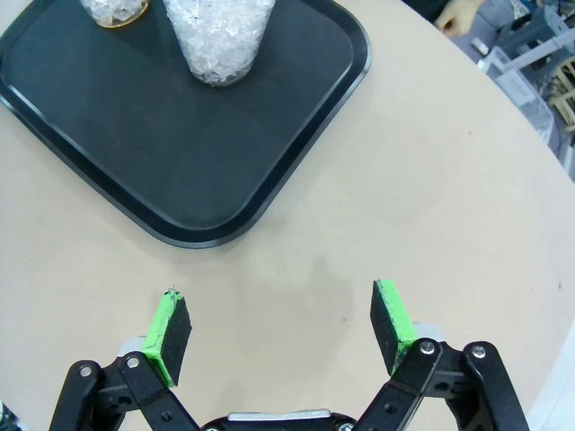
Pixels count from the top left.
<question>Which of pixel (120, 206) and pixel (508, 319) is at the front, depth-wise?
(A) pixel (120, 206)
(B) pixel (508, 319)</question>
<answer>(A) pixel (120, 206)</answer>
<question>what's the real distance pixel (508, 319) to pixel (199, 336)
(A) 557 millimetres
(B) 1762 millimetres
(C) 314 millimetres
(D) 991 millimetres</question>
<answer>(C) 314 millimetres</answer>
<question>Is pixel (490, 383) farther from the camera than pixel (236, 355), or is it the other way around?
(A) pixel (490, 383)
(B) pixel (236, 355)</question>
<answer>(B) pixel (236, 355)</answer>
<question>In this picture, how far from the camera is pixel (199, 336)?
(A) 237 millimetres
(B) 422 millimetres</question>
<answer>(A) 237 millimetres</answer>
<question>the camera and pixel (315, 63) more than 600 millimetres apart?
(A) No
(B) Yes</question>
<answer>(A) No</answer>
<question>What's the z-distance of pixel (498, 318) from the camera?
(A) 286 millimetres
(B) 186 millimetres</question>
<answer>(A) 286 millimetres</answer>
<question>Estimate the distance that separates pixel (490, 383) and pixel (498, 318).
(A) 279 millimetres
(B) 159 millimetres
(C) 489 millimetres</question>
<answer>(A) 279 millimetres</answer>
